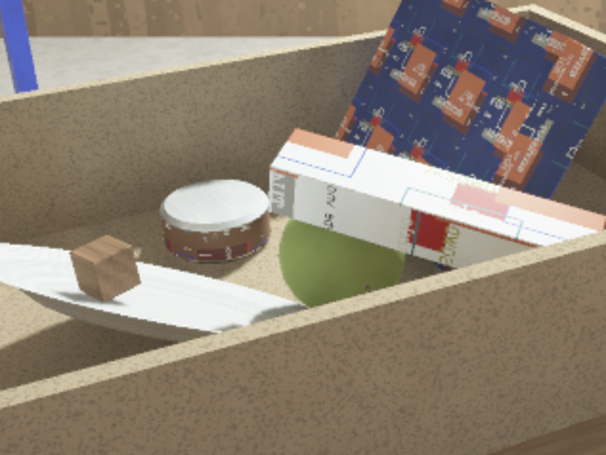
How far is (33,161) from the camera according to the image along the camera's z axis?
799mm

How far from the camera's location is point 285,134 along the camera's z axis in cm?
87.4

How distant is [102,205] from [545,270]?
1.414 feet

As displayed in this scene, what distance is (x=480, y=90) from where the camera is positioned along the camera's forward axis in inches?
27.79

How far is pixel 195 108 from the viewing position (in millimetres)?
832

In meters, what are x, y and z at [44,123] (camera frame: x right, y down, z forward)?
(-0.200, -0.080, 0.790)

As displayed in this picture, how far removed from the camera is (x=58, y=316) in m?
0.717

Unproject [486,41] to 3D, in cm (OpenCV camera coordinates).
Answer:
(13.0, -13.2, 71.6)

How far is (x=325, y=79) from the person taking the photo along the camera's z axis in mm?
867

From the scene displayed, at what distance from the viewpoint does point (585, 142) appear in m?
0.879

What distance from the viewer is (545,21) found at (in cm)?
89.7

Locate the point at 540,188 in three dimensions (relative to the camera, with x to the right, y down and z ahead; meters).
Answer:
(0.164, -0.027, 0.690)

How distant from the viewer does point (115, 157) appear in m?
0.824
